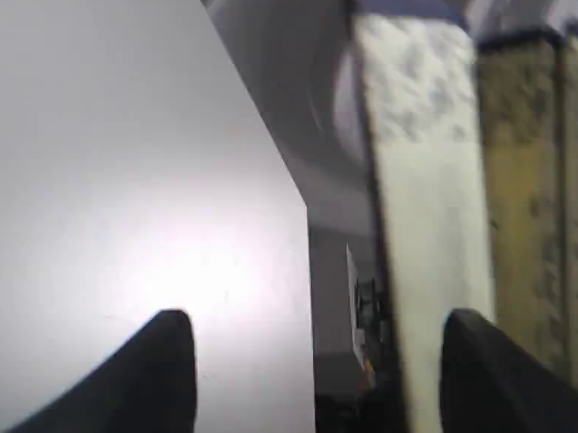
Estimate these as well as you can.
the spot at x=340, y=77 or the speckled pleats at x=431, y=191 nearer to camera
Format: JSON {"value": "speckled pleats at x=431, y=191"}
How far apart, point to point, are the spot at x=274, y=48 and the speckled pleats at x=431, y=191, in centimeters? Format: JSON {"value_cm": 149.9}
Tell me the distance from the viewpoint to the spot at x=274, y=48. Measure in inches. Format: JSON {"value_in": 62.3}
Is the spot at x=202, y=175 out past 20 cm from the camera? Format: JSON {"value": true}
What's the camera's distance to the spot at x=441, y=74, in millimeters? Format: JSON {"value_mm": 139}
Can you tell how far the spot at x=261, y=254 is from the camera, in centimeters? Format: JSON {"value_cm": 56.7}
